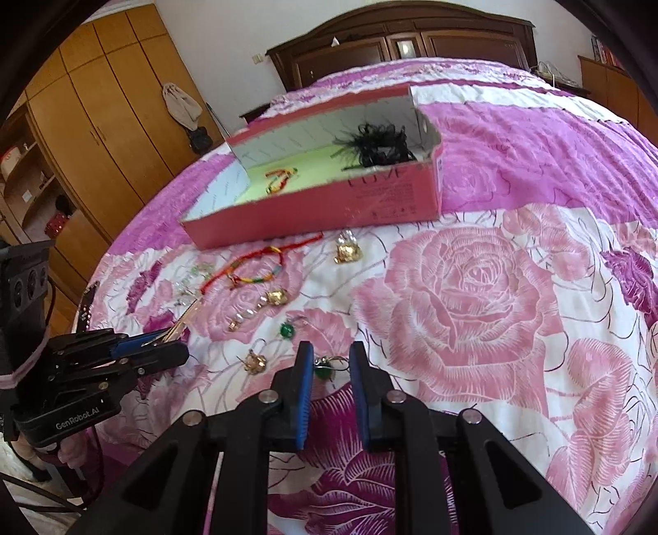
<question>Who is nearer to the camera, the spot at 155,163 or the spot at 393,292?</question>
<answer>spot at 393,292</answer>
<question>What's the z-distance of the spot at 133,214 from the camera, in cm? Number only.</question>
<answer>142.2</answer>
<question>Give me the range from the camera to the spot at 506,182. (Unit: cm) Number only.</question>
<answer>17.3</answer>
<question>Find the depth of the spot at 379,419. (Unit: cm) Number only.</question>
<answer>7.1</answer>
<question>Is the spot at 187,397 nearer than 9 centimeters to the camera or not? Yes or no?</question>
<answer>no</answer>
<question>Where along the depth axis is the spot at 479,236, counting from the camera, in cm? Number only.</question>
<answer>15.4</answer>
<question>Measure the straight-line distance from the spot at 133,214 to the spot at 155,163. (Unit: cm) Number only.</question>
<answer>46.9</answer>
